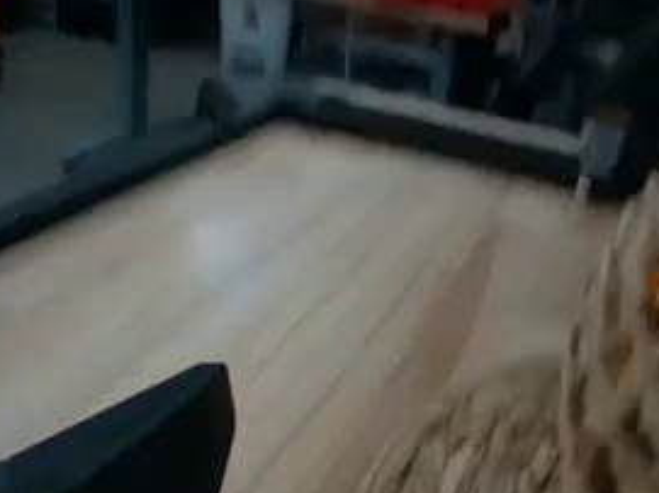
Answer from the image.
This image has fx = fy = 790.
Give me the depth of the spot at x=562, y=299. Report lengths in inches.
20.2 in
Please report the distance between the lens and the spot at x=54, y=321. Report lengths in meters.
0.435 m
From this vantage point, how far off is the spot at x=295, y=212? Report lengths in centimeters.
60.4 cm
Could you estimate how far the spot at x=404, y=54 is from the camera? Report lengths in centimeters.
433.6 cm
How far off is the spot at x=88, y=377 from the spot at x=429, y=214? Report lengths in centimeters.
31.7 cm
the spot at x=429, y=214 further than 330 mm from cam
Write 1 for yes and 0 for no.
1
